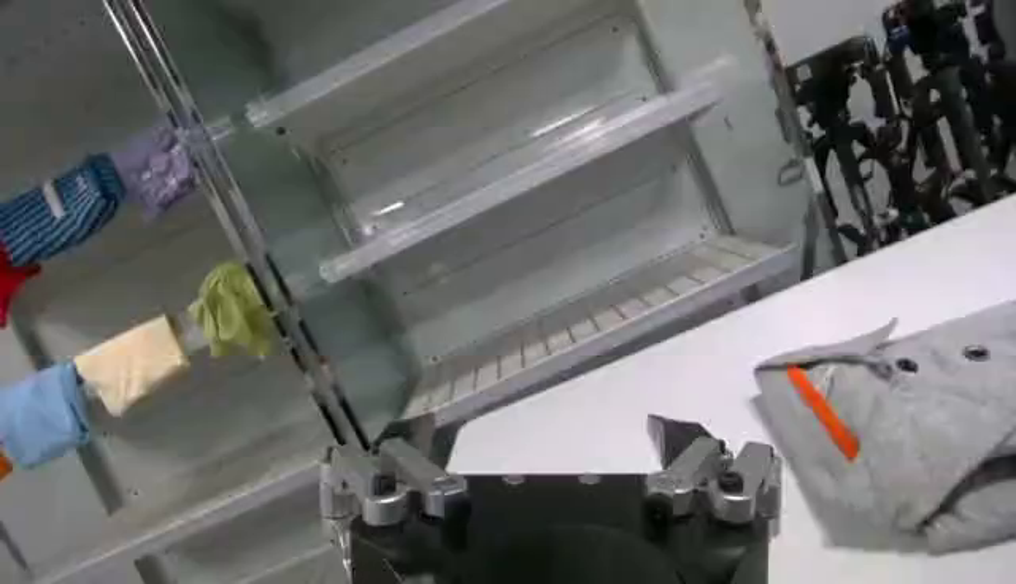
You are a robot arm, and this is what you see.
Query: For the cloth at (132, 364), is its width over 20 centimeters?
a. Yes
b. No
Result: b.
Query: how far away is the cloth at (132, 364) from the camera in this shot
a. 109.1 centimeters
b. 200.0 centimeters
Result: a.
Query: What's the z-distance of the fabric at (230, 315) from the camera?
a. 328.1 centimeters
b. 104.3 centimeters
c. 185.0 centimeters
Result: b.
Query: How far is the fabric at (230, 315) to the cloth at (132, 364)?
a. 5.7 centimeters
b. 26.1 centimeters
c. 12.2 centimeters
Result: b.
